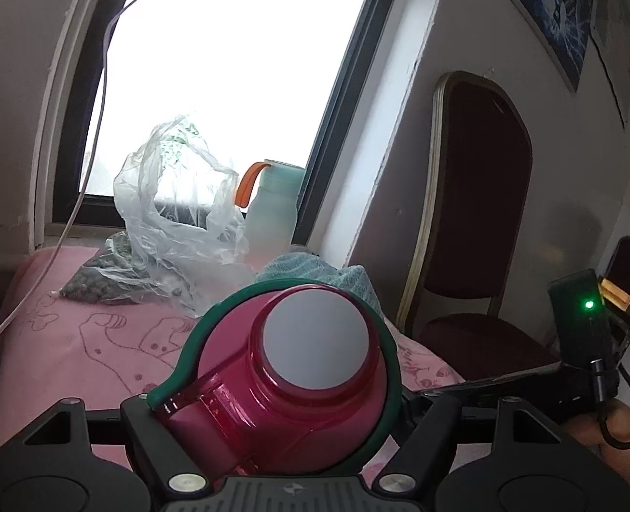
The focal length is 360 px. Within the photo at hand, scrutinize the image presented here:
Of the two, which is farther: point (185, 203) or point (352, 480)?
point (185, 203)

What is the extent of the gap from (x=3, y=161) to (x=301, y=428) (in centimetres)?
44.0

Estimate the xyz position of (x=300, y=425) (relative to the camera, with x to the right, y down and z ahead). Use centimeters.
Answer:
(-0.4, 4.7, 9.2)

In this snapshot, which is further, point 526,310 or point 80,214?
point 526,310

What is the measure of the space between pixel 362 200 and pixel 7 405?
1.916ft

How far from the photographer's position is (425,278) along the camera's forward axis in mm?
566

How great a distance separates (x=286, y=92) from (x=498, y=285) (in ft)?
1.93

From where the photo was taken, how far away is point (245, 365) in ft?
0.32

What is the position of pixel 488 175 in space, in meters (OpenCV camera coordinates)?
(0.339, -0.163, 0.632)

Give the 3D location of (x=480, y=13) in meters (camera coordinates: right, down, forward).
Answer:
(0.334, -0.492, 0.538)

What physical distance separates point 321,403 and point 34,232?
18.48 inches

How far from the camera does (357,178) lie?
25.11 inches

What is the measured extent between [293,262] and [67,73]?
0.40 m

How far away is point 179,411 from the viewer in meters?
0.09

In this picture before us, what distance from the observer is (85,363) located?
0.760 feet

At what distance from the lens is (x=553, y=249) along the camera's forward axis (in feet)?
3.70

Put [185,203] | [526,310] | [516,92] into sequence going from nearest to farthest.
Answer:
[185,203] < [516,92] < [526,310]

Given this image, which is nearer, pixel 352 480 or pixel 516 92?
pixel 352 480

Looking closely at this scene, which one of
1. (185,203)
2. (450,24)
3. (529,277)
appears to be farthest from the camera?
(529,277)

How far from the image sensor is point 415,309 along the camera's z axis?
56.8 centimetres

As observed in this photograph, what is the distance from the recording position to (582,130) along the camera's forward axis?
920mm

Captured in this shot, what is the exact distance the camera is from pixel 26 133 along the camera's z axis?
294mm

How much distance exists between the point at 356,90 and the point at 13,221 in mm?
602
